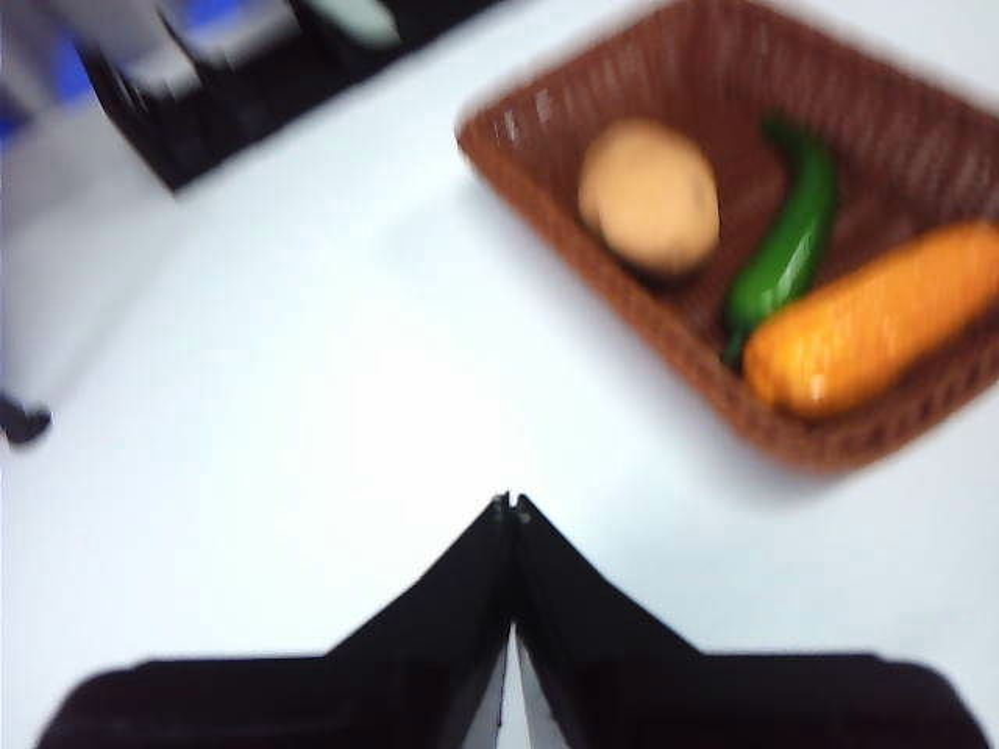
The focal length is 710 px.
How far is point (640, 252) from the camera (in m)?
0.322
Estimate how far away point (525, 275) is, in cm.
41.6
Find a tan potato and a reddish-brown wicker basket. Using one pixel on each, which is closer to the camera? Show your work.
Tan potato: pixel (647, 180), depth ≈ 32.3 cm
Reddish-brown wicker basket: pixel (703, 66), depth ≈ 44.1 cm
Compare the depths: 32.3 < 44.1
Closer to the camera: tan potato
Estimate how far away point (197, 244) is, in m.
0.500
